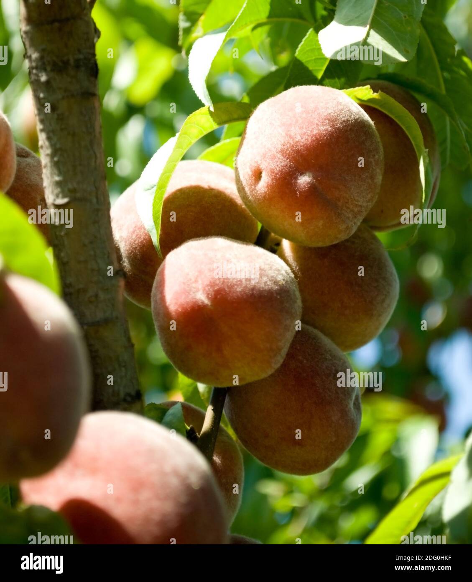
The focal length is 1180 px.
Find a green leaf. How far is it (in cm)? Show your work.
Pixel: (174, 155)
Edges: (139, 213), (221, 103)
Apparent span = √((221 − 139)² + (213 − 103)²) = 137 px
Real span ≈ 6.5 cm
Depth = focal length × real span ÷ apparent span = 1180 × 6.5 ÷ 137 = 56.0 cm
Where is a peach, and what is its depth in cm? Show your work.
Pixel: (133, 485)
Edges: (23, 480), (222, 504)
Apparent span = √((222 − 23)² + (504 − 480)²) = 200 px
Real span ≈ 6.9 cm
Depth = focal length × real span ÷ apparent span = 1180 × 6.9 ÷ 200 = 40.7 cm
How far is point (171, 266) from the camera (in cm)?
52.3
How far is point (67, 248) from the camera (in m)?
0.467
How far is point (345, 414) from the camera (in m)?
0.562
